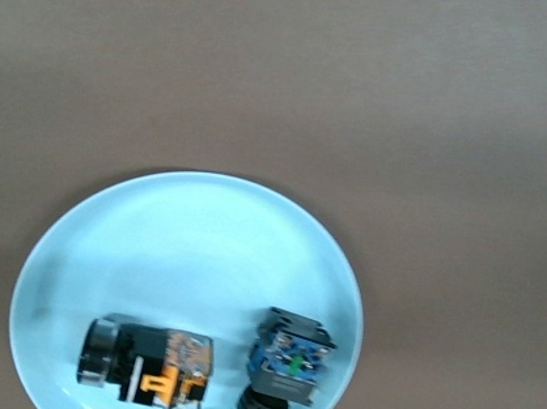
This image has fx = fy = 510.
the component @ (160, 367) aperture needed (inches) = 1.6
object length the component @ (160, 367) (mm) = 64
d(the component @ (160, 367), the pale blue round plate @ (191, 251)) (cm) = 6.2
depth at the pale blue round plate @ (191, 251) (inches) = 10.6
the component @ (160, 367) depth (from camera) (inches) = 10.0
